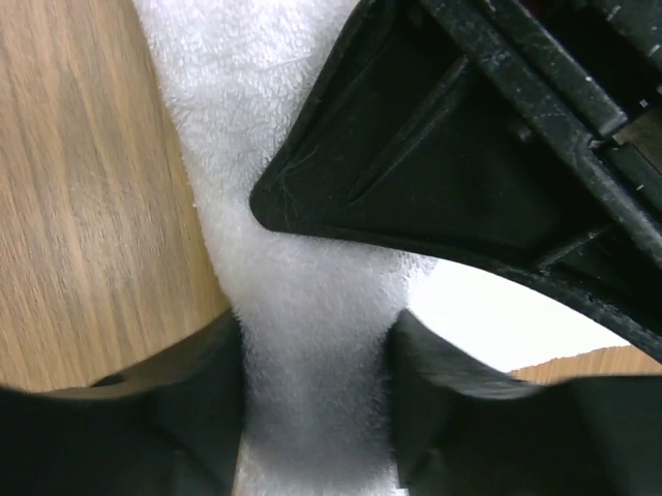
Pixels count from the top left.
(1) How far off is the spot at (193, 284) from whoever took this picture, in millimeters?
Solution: Looks like 175 mm.
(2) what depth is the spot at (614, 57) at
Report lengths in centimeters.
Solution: The spot at (614, 57) sits about 6.9 cm away.
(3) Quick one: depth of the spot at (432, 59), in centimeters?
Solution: That's 8.9 cm.
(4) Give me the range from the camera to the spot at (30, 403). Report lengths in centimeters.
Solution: 4.1 cm.
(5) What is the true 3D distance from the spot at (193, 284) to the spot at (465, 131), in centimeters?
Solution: They're about 13.0 cm apart.
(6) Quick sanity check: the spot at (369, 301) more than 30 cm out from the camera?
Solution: No.
